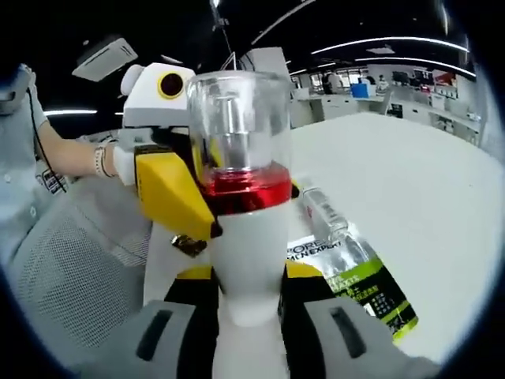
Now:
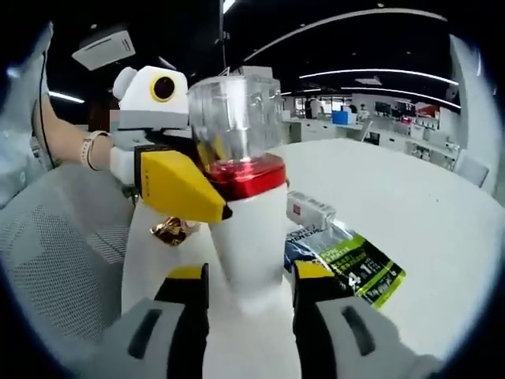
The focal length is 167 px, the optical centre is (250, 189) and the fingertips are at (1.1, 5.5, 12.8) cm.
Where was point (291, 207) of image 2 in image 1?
[305, 208]
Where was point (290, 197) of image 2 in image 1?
[307, 196]
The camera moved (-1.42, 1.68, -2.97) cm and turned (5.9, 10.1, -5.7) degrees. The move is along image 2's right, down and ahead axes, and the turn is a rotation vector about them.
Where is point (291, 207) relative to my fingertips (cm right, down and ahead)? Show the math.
Match in image 1: (305, 208)
Lens distortion: too large to triangulate
Estimated depth ≈ 24.6 cm
Right of the camera ≈ 6.2 cm
Down from the camera ≈ 2.7 cm
Offset = (right, down, depth) − fingertips = (6.2, 2.7, 24.6) − (1.1, 5.5, 12.8) = (5.1, -2.8, 11.8) cm
Would the fingertips close on that exact spot? no
